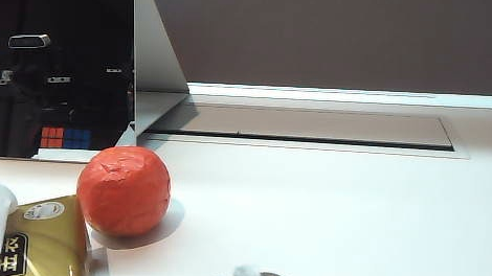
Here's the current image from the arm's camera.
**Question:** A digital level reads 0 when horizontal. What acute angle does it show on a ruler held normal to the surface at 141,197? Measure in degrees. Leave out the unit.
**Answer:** 12

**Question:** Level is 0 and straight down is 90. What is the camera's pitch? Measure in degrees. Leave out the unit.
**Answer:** 26

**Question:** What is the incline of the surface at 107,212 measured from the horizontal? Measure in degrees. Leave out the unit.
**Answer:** 87

